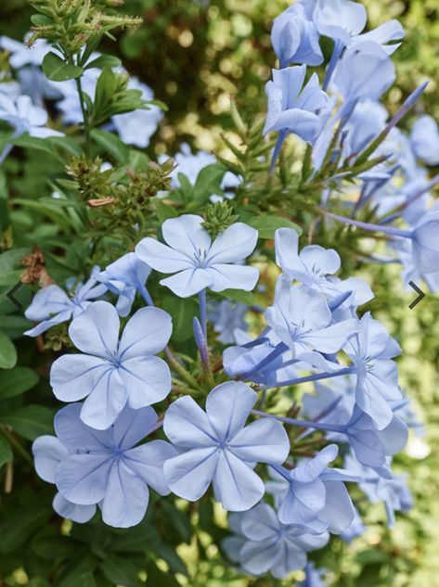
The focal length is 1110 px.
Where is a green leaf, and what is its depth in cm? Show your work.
Position in the image: (271, 224)
Edge pixels: (247, 223), (301, 228)
Apparent span = √((301 − 247)² + (228 − 223)²) = 54 px
Real span ≈ 1.8 cm
Distance from the camera = focal length × real span / apparent span = 1110 × 1.8 / 54 = 37.0 cm
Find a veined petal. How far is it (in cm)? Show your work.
Position in the image: (124, 497)
Edge pixels: (122, 461), (123, 527)
Apparent span = √((123 − 122)² + (527 − 461)²) = 66 px
Real span ≈ 2.0 cm
Distance from the camera = focal length × real span / apparent span = 1110 × 2.0 / 66 = 33.6 cm
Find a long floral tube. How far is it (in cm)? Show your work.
Position in the image: (370, 226)
Edge pixels: (323, 214), (410, 236)
Apparent span = √((410 − 323)² + (236 − 214)²) = 90 px
Real span ≈ 3.1 cm
Distance from the camera = focal length × real span / apparent span = 1110 × 3.1 / 90 = 38.2 cm
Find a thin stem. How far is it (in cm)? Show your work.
Position in the image: (303, 423)
Edge pixels: (251, 413), (345, 431)
Apparent span = √((345 − 251)² + (431 − 413)²) = 96 px
Real span ≈ 3.1 cm
Distance from the camera = focal length × real span / apparent span = 1110 × 3.1 / 96 = 35.8 cm
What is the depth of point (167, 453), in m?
0.33
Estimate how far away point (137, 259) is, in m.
0.34
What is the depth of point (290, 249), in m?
0.35
